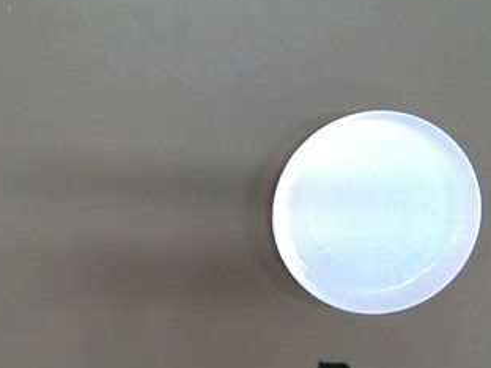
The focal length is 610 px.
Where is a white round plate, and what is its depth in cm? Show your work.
Pixel: (376, 198)
Edge pixels: (303, 285), (450, 139)
Apparent span = √((450 − 303)² + (285 − 139)²) = 207 px
Physical span ≈ 18.4 cm
Depth = focal length × physical span / apparent span = 610 × 18.4 / 207 = 54.2 cm
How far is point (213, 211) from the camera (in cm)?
56.0
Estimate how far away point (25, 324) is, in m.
0.58
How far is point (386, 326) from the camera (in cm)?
57.1
